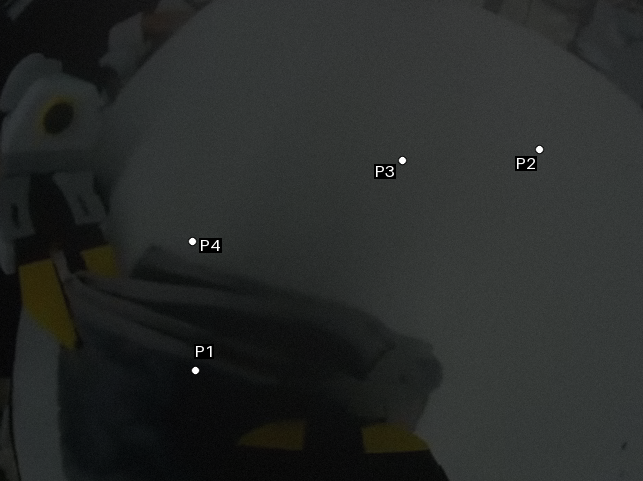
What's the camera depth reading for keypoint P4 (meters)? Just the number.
0.181

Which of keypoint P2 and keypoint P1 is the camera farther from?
keypoint P2

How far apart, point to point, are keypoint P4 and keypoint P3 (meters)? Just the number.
0.148

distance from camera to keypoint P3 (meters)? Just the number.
0.189

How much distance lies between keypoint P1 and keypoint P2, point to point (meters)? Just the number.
0.280

